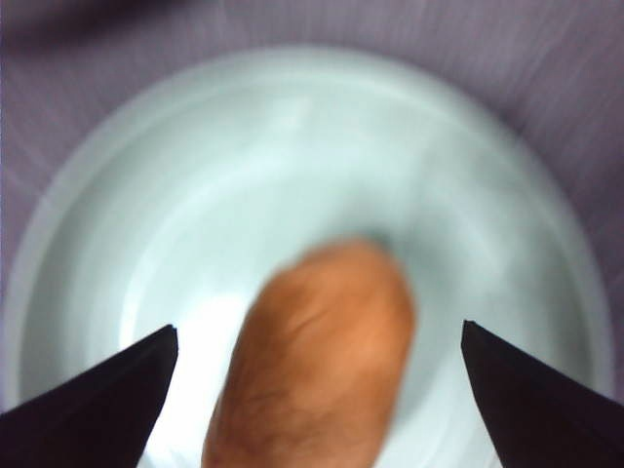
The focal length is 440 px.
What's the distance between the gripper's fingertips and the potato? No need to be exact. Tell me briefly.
Distance from the fingertips to the potato: 2 centimetres.
